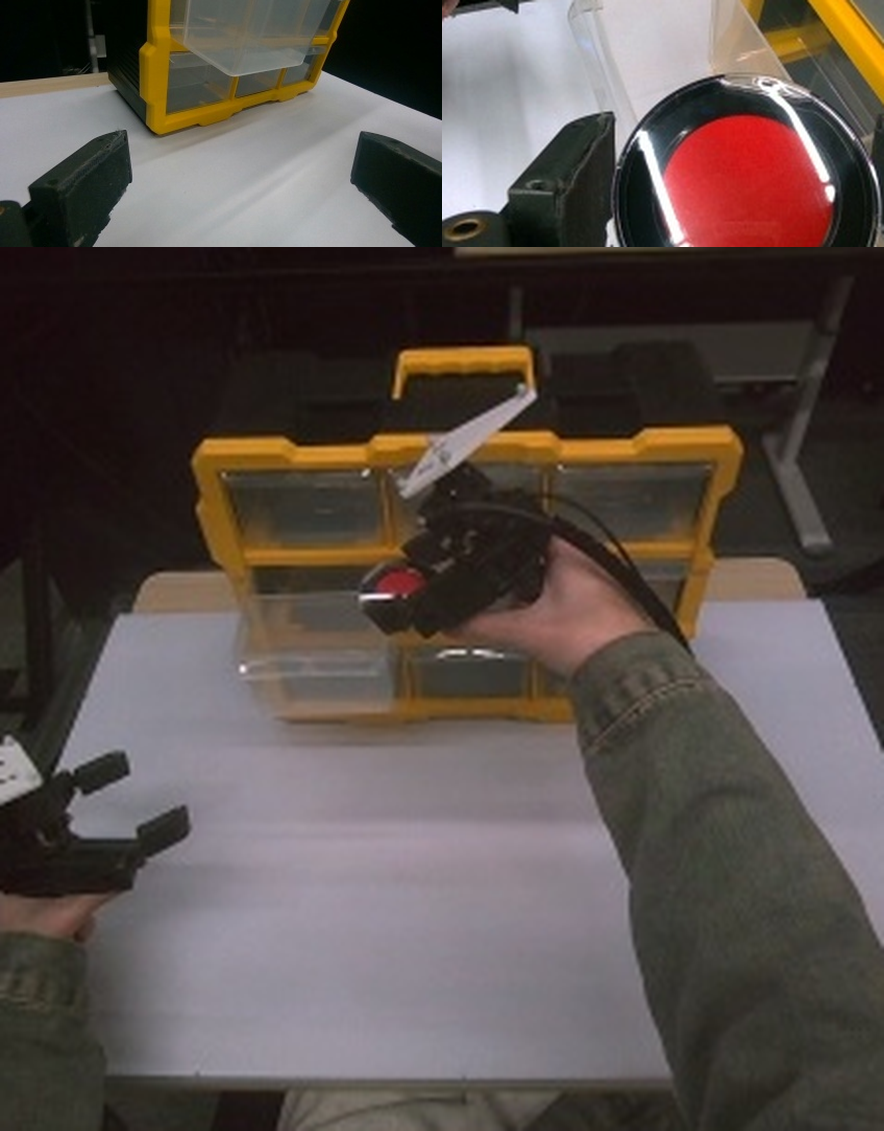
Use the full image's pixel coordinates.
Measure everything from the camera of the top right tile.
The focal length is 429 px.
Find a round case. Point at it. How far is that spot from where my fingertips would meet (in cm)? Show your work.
Where the fingertips would meet: pixel (734, 134), depth ≈ 11.2 cm
Round case: pixel (747, 205), depth ≈ 8.1 cm
Forward = object depth - fingertip depth = 8.1 - 11.2 = -3.1 cm
Right of the fingertips ≈ 0.0 cm
Down from the fingertips ≈ 1.2 cm
Total distance = √(forward² + right² + down²) = √((-3.1)² + 0.0² + 1.2²) = 3.3 cm
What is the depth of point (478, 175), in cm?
35.7
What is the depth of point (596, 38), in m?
0.19
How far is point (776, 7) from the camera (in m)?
0.26
